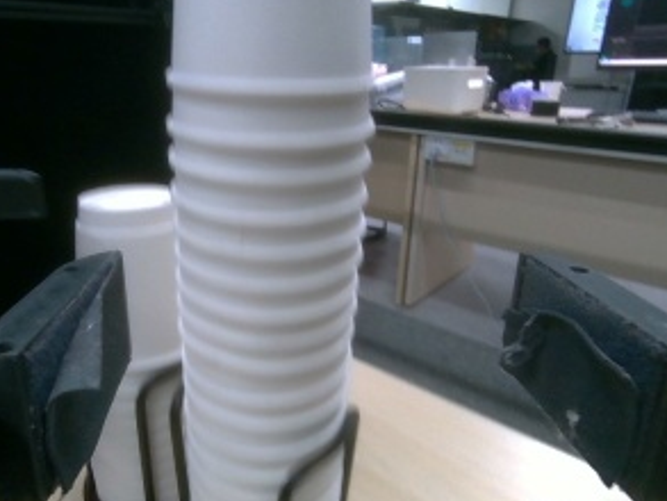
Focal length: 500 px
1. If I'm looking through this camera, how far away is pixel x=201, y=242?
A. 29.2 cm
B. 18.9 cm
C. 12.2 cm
B
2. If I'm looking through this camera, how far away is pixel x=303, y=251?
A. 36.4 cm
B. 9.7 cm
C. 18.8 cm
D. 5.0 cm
C
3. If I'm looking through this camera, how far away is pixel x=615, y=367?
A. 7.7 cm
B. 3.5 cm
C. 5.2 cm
A
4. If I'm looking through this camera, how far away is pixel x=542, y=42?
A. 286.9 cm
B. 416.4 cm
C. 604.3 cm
B
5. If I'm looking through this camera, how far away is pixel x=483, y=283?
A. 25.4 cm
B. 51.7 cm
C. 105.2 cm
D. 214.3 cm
D
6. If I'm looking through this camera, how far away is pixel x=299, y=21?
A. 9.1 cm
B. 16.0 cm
B
